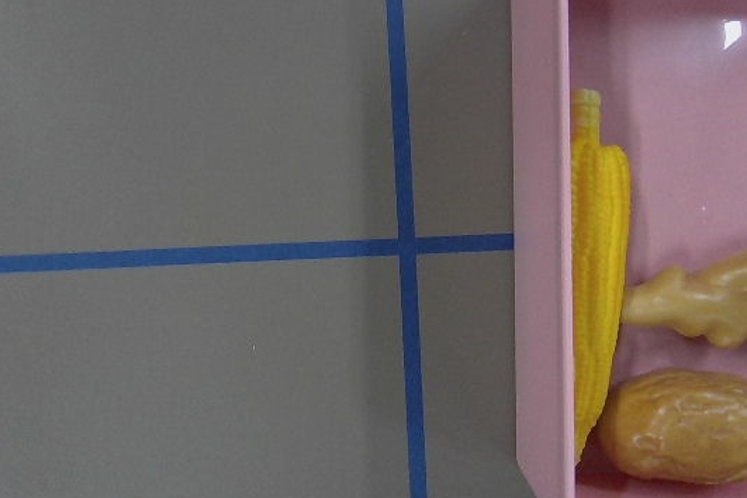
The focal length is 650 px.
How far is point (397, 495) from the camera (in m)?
0.381
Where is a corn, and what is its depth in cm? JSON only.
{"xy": [599, 168], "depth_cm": 33.7}
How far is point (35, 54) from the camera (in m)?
0.378
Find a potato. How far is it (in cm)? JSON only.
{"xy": [671, 424], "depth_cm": 34.0}
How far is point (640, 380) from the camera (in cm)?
36.4
